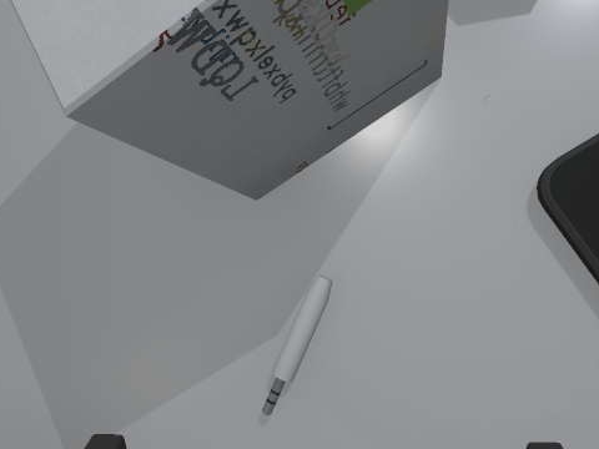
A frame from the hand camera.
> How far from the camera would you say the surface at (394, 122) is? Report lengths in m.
About 0.155 meters
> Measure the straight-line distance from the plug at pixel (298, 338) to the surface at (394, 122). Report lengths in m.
About 0.082 meters
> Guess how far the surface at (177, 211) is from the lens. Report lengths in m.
About 0.174 meters
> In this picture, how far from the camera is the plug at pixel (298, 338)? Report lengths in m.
About 0.147 meters
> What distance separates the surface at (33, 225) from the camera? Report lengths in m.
About 0.193 meters
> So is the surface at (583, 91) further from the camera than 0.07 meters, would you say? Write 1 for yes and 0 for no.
1
